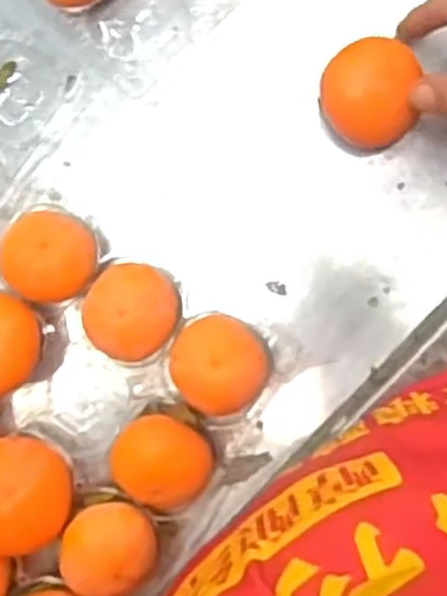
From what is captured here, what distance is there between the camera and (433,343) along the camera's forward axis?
1.445ft

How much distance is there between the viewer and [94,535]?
435mm

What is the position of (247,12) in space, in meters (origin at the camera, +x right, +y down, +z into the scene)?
(0.014, -0.159, 0.454)

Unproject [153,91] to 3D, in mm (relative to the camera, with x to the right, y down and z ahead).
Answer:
(-39, -117, 463)

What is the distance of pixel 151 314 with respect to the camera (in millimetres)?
431

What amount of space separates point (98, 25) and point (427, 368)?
0.830 feet

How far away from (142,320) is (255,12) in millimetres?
181

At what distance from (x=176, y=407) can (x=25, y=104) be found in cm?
19.0

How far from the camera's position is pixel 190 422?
1.467 feet

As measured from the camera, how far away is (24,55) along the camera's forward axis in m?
0.467

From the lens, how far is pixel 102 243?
47.3 centimetres

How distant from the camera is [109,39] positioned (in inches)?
17.84

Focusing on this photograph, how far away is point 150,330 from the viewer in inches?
16.97

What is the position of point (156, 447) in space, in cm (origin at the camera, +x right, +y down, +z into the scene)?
(-3.5, 7.4, 44.1)

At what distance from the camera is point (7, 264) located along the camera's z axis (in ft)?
1.448

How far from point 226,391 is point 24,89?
20.5cm
